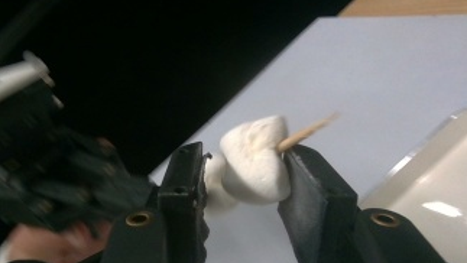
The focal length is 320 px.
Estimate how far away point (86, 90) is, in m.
1.041
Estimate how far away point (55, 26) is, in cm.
95.2
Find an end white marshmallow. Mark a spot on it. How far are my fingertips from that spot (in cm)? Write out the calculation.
Where the fingertips would meet: pixel (236, 171), depth ≈ 11.2 cm
End white marshmallow: pixel (256, 159), depth ≈ 9.6 cm
Ahead = object depth - fingertip depth = 9.6 - 11.2 = -1.6 cm
Right of the fingertips ≈ 0.5 cm
Down from the fingertips ≈ -0.4 cm
Straight-line distance = √(ahead² + right² + down²) = √((-1.6)² + 0.5² + (-0.4)²) = 1.7 cm
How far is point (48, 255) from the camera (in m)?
0.219
